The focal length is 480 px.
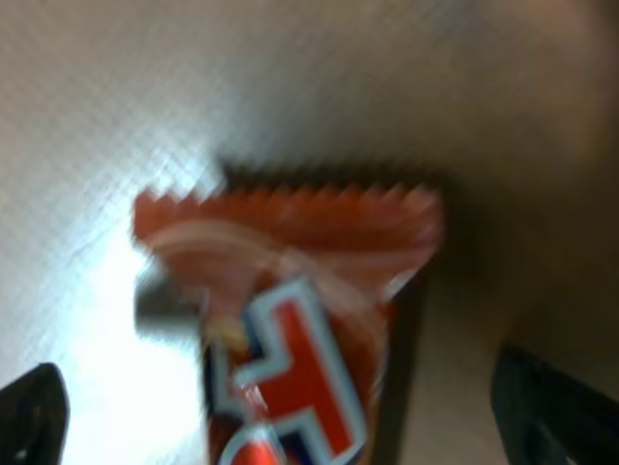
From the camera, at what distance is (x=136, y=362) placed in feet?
0.366

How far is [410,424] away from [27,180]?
102 mm

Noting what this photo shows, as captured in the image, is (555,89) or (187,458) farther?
(187,458)

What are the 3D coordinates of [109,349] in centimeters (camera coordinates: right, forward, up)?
(-4.8, 11.1, -2.8)

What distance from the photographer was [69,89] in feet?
0.313

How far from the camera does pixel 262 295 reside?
0.086m

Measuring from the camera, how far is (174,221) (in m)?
0.087

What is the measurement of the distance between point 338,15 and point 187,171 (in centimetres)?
4.2

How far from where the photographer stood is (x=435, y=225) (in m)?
0.090

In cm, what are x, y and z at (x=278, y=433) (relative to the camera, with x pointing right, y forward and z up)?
(-0.6, 8.6, -3.6)

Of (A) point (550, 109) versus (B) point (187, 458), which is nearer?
(A) point (550, 109)

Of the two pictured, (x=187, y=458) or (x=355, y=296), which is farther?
(x=187, y=458)

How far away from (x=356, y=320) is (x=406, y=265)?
13 mm

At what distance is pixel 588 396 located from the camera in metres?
0.075

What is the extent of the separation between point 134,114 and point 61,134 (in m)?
0.018

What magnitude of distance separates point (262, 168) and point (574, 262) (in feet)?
0.208

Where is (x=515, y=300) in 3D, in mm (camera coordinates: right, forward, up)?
(41, 99, -14)

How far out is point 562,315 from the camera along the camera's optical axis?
0.099 m

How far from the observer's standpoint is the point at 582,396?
0.075m

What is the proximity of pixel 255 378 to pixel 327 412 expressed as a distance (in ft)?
0.047

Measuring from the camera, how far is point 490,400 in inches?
3.98
